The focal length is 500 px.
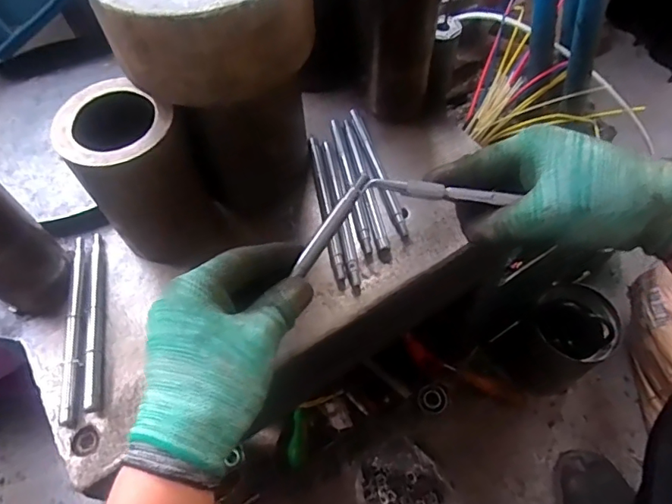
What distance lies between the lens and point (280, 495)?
743 millimetres

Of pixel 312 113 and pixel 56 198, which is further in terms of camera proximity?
pixel 312 113

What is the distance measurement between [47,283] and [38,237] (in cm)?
4.3

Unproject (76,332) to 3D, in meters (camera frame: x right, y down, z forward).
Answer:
(-0.215, 0.067, 0.416)

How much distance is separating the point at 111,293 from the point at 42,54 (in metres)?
0.337

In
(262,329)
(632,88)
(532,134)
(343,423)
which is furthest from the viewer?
(632,88)

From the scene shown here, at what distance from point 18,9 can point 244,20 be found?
0.381m

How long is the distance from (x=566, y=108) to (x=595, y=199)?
1.067 feet

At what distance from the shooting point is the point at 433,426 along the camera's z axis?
789mm

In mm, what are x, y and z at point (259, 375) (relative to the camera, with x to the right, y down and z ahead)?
(-44, 71, 287)

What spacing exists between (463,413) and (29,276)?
644mm

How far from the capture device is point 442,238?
463 mm

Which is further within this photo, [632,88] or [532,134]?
[632,88]

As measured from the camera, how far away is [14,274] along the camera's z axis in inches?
15.51

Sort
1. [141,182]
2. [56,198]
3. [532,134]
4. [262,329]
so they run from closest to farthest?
[262,329] < [532,134] < [141,182] < [56,198]

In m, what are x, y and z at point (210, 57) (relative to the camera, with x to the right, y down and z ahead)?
(-0.077, -0.119, 0.306)

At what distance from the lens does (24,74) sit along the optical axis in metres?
0.574

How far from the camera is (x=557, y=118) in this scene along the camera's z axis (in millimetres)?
599

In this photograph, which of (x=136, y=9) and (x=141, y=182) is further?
(x=141, y=182)

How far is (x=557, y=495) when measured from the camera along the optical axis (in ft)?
2.426

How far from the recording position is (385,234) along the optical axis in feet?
1.488

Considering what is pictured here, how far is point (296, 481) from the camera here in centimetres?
75.6

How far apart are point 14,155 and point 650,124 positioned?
1228 millimetres
